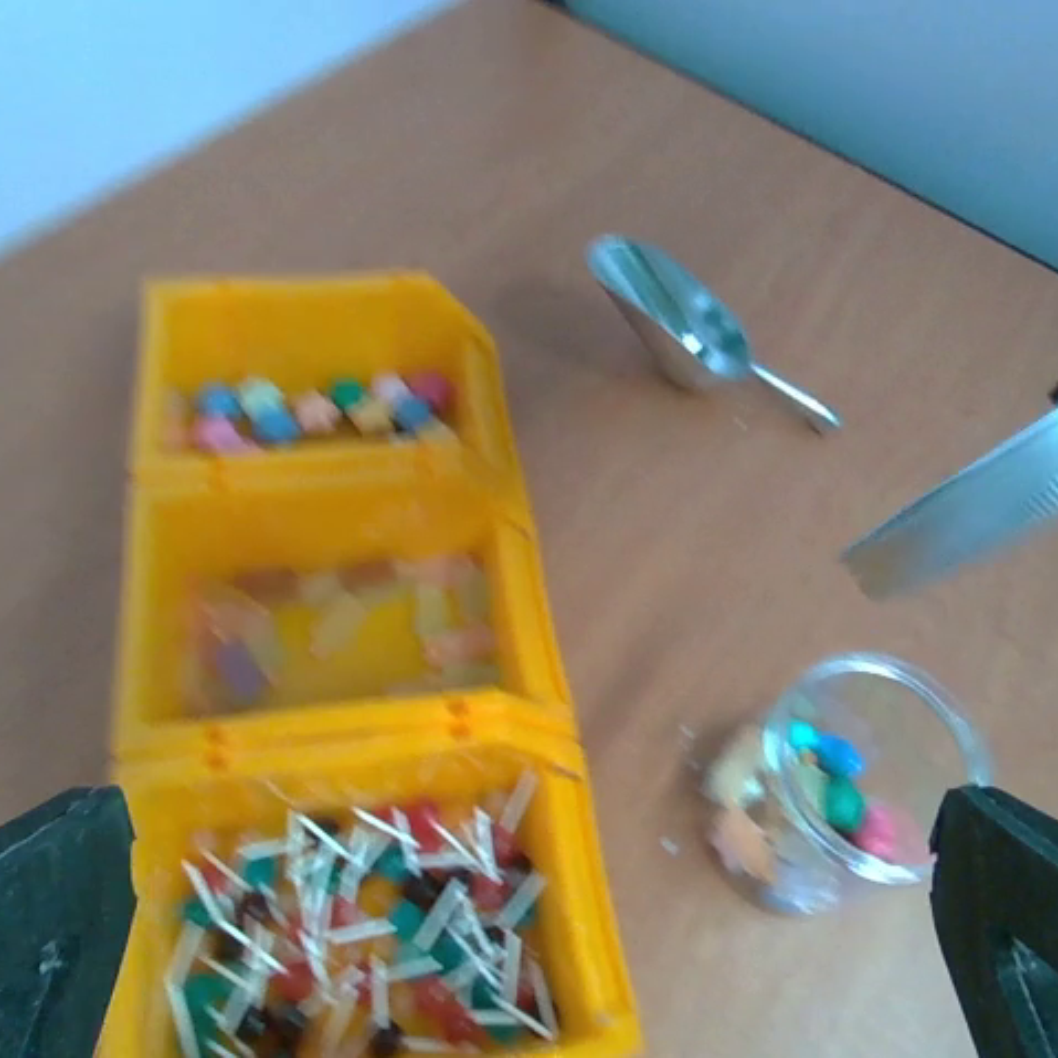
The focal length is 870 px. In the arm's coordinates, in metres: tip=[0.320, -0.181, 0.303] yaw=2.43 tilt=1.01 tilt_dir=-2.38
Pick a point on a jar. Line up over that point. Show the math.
Jar: at (827, 791)
Going straight down, the gripper lands at: (428, 1011)
Error right in the picture ≈ 0.176 m
Error up in the picture ≈ 0.088 m
Picture right, in the arm's axes = (cos(yaw), sin(yaw)) = (cos(2.43), sin(2.43)) = (-0.757, 0.653)
Picture up, in the arm's axes = (-sin(yaw), cos(yaw)) = (-0.653, -0.757)
Move = error right × picture right + error up × picture up = 0.176 × (-0.757, 0.653) + 0.088 × (-0.653, -0.757) = (-0.191, 0.048) m
Goal = tip + move = (0.320, -0.181) + (-0.191, 0.048) = (0.129, -0.133) m
Distance to move = √((-0.191)² + 0.048²) = 0.197 m
Lined up before moving (within 0.02 m)? 0.197 ≥ 0.02, so no
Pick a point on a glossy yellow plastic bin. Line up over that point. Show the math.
Glossy yellow plastic bin: at (301, 334)
Going straight down, the gripper lands at: (428, 1011)
Error right in the picture ≈ -0.087 m
Error up in the picture ≈ 0.316 m
Picture right, in the arm's axes = (cos(yaw), sin(yaw)) = (cos(2.43), sin(2.43)) = (-0.757, 0.653)
Picture up, in the arm's axes = (-sin(yaw), cos(yaw)) = (-0.653, -0.757)
Move = error right × picture right + error up × picture up = -0.087 × (-0.757, 0.653) + 0.316 × (-0.653, -0.757) = (-0.140, -0.296) m
Goal = tip + move = (0.320, -0.181) + (-0.140, -0.296) = (0.180, -0.477) m
Distance to move = √((-0.140)² + (-0.296)²) = 0.327 m
Lined up before moving (within 0.02 m)? 0.327 ≥ 0.02, so no
